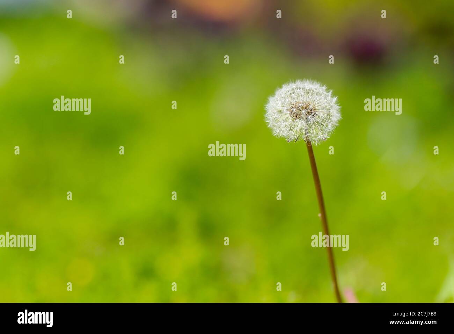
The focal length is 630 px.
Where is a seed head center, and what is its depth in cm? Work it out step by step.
Pixel: (301, 110)
Edges: (288, 111), (315, 109)
Size in the image = √((315 − 288)² + (111 − 109)²) = 27 px
Actual size ≈ 1.6 cm
Distance = focal length × actual size ÷ size in the image = 630 × 1.6 ÷ 27 = 37.3 cm
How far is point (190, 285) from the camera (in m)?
0.533
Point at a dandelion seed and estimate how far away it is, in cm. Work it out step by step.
Pixel: (302, 111)
Edges: (266, 111), (340, 113)
Size in the image = √((340 − 266)² + (113 − 111)²) = 74 px
Actual size ≈ 4.6 cm
Distance = focal length × actual size ÷ size in the image = 630 × 4.6 ÷ 74 = 39.2 cm
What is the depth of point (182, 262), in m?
0.564
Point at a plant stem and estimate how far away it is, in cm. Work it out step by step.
Pixel: (323, 218)
Edges: (308, 140), (339, 301)
Size in the image = √((339 − 308)² + (301 − 140)²) = 164 px
Actual size ≈ 9.5 cm
Distance = focal length × actual size ÷ size in the image = 630 × 9.5 ÷ 164 = 36.5 cm
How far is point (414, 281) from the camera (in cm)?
55.6
